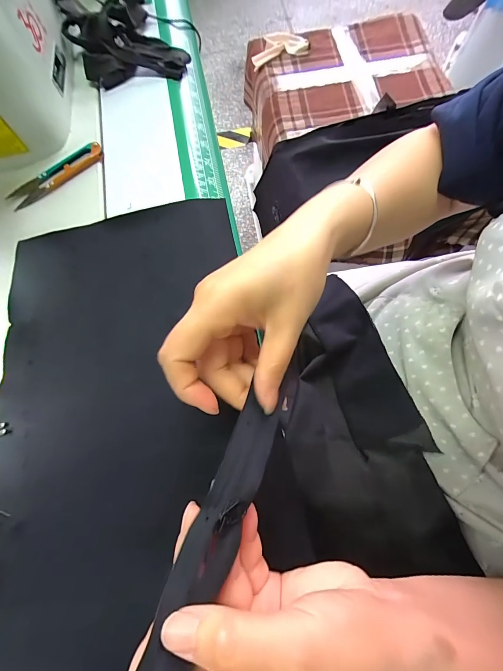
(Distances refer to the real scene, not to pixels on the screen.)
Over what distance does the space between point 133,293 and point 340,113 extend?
27.46 inches

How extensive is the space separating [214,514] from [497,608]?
0.182 m

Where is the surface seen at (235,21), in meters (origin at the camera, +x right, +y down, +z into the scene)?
(-0.069, -1.401, 1.336)

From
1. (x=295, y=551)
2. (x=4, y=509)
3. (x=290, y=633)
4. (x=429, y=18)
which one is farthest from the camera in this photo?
(x=429, y=18)

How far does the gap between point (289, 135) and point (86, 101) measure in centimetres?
44.4

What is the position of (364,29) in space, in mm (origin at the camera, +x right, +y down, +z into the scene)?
(279, -752, 727)

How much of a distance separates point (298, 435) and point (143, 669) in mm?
223

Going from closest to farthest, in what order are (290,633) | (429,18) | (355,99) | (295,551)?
1. (290,633)
2. (295,551)
3. (355,99)
4. (429,18)

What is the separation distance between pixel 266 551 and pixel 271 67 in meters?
0.927

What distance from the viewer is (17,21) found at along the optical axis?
265mm

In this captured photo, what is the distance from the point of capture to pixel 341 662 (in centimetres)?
12.6

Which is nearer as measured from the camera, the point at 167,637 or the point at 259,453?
the point at 167,637

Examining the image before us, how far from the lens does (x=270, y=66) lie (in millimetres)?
713

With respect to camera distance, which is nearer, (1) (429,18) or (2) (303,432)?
(2) (303,432)

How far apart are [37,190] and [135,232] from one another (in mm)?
117

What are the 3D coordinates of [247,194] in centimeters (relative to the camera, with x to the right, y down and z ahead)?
(-1.1, -53.3, 114.9)

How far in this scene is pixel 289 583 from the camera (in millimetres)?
178

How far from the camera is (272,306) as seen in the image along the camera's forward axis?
17.6cm

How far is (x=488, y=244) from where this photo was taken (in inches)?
8.82

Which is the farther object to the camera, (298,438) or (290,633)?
(298,438)

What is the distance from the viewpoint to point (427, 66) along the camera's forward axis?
691mm

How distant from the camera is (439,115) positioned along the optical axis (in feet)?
0.798

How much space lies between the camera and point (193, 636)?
0.132 metres
